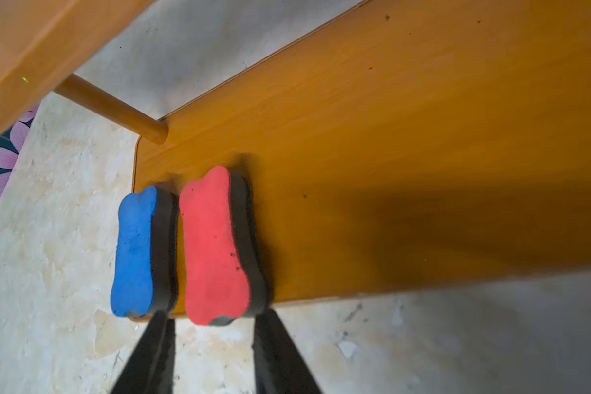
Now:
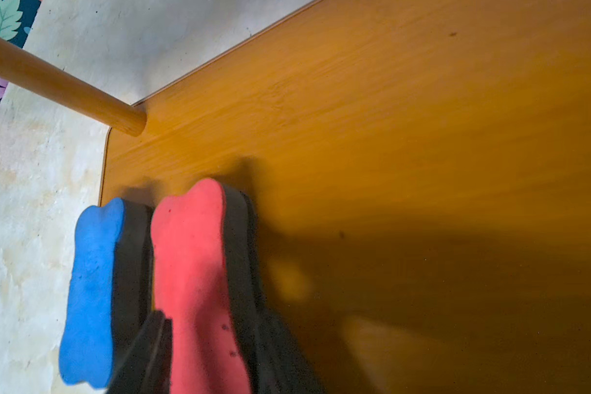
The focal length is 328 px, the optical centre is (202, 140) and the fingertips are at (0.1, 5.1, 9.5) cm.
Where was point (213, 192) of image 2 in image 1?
[223, 174]
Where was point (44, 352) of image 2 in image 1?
[88, 315]
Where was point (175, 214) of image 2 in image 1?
[196, 191]
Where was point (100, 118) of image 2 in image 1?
[134, 129]
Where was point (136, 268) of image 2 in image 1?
[165, 236]
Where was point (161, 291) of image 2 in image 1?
[187, 241]
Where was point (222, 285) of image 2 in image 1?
[229, 231]
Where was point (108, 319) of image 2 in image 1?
[148, 266]
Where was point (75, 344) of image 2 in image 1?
[123, 288]
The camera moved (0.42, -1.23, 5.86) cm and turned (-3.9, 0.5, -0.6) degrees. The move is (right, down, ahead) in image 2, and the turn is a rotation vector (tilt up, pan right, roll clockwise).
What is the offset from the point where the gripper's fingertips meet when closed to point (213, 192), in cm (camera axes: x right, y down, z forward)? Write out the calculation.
In image 1: (223, 174)
Lens distortion: small
Without the rotation = (223, 174) rotated by (3.9, -0.5, 0.6) degrees = (220, 152)
Shift in y = 152 − 192 = -40 px
Pixels from centre = 152 − 140 = 12 px
Depth = (focal length × move down − pixels from centre × move ahead) / shift = (328 × (-1.23) − 12 × 5.86) / (-40) = (-403.44 − 70.32) / (-40) = -473.76 / (-40) = 11.8 cm
Right of the camera = (x − centre x) × depth / focal length = (213 − 202) × 11.8 / 328 = 0.4 cm
Down from the camera = (y − centre y) × depth / focal length = (192 − 140) × 11.8 / 328 = 1.9 cm
From the fingertips = (right, down, depth) − fingertips = (0.4, 1.9, 11.8) − (0.1, 5.1, 9.5) = (0.3, -3.2, 2.3) cm
Would closing now pinch that exact spot? no
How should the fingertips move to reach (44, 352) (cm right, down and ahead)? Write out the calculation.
In image 1: (88, 315)
Lens distortion: small
Without the rotation = (88, 315) rotated by (3.9, -0.5, 0.6) degrees = (87, 287)
Shift in y = 287 − 352 = -65 px
Pixels from centre = 287 − 140 = 147 px
Depth = (focal length × move down − pixels from centre × move ahead) / shift = (328 × (-1.23) − 147 × 5.86) / (-65) = (-403.44 − 861.42) / (-65) = -1264.86 / (-65) = 19.5 cm
Right of the camera ≈ -9.4 cm
Down from the camera ≈ 11.9 cm
From the fingertips = (right, down, depth) − fingertips = (-9.4, 11.9, 19.5) − (0.1, 5.1, 9.5) = (-9.5, 6.8, 10.0) cm
Would closing now pinch that exact spot? no
